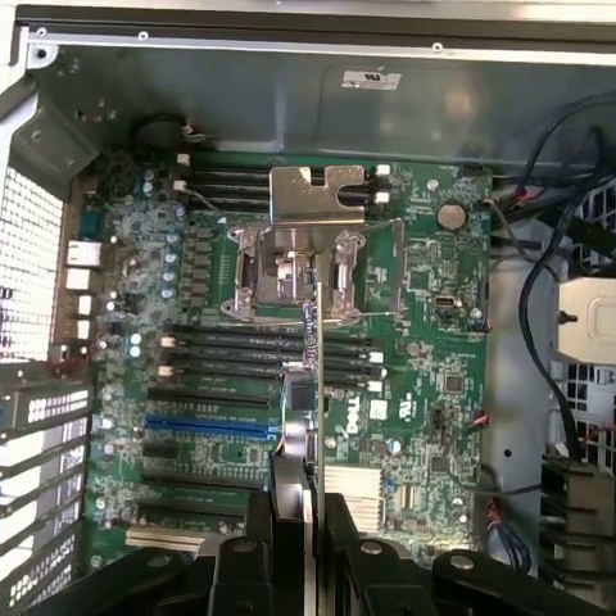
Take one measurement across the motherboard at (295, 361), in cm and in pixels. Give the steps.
Real span ≈ 28.7 cm
Endpoints: (91, 359), (483, 364)
Apparent span = √((483 - 91)² + (364 - 359)²) = 392 px
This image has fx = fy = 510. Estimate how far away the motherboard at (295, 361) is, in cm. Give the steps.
Distance = focal length × real span / apparent span = 510 × 28.7 / 392 = 37.3 cm
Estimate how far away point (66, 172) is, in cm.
33.0
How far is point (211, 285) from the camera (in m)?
0.378
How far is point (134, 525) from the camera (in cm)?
36.2
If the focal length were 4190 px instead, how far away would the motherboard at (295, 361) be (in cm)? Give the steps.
Distance = focal length × real span / apparent span = 4190 × 28.7 / 392 = 306.8 cm
